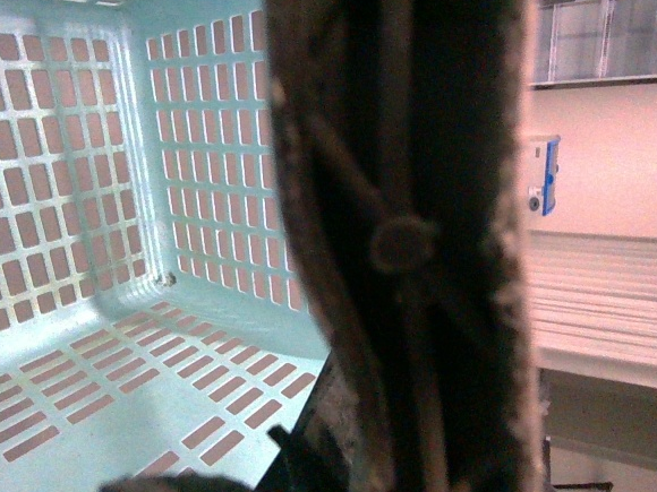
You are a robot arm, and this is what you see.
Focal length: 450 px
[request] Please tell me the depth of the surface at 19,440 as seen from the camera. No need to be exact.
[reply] around 23cm
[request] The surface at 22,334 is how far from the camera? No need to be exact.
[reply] around 28cm
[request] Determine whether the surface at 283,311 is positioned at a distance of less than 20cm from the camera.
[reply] no
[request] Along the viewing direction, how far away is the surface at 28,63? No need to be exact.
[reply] around 25cm
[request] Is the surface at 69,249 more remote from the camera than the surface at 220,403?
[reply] yes
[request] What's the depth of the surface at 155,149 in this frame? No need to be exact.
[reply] around 31cm
